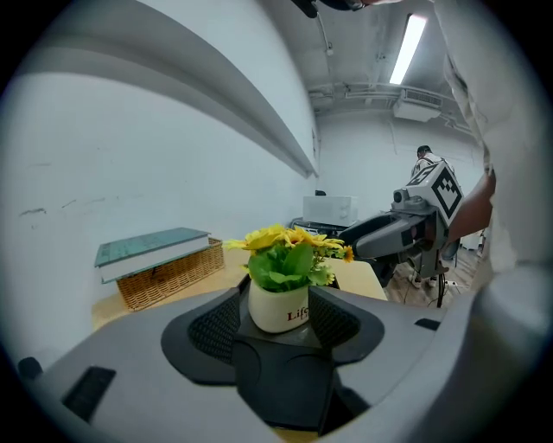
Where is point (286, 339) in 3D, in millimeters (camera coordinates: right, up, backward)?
(14, -185, -163)

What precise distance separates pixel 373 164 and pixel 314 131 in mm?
1508

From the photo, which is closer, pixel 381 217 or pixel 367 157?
pixel 381 217

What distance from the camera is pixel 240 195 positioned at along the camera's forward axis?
26.79 inches

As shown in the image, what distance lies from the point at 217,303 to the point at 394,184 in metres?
3.538

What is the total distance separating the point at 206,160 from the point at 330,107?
352.8 centimetres

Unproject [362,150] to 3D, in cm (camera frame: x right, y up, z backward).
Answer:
(194.1, 162.6, -243.5)

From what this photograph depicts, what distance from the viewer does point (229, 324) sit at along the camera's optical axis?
8.5 cm

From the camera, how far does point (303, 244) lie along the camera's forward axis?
6.60 inches

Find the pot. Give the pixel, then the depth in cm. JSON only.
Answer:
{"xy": [284, 311], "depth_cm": 16.7}

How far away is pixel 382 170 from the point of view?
2.319 metres

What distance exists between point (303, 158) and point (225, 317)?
1.787m

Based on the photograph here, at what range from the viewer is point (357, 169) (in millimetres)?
2551

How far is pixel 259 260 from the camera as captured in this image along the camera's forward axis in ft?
0.588

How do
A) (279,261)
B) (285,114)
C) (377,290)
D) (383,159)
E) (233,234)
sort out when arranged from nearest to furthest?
(279,261) → (377,290) → (233,234) → (285,114) → (383,159)

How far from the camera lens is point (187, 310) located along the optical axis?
2.44 inches

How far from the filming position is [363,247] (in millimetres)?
135

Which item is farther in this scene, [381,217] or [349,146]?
[349,146]
